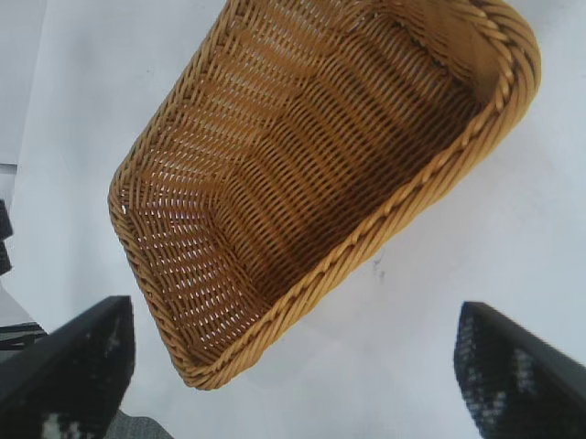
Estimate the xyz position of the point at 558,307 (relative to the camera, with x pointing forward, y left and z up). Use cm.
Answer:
(26.1, -14.4, -5.5)

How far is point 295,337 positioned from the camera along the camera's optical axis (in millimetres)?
355

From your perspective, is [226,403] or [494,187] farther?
[226,403]

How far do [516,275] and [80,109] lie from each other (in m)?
0.498

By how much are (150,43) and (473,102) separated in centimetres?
34.4

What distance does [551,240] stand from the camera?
0.265 metres

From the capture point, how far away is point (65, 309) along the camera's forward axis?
538 millimetres

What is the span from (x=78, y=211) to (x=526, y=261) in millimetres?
465

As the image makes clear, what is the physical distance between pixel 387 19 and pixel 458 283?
0.187m

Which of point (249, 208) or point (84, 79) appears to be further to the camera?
point (84, 79)

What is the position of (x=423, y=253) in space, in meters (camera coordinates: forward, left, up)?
(0.305, -0.083, -0.029)

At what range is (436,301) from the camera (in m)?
0.297

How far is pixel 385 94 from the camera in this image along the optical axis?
1.075 ft

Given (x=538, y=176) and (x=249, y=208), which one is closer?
(x=538, y=176)

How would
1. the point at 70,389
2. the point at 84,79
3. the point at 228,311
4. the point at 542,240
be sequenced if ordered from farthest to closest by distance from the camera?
the point at 84,79 → the point at 228,311 → the point at 542,240 → the point at 70,389

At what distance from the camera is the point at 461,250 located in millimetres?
292

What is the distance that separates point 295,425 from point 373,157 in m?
0.204

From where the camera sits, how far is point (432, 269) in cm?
30.0

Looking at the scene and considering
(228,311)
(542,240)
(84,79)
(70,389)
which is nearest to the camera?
(70,389)

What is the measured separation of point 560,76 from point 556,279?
11.6 cm

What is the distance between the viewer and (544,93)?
0.903ft

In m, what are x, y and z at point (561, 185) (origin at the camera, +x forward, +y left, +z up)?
(0.266, -0.149, 0.013)

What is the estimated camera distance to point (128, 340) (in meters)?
0.115
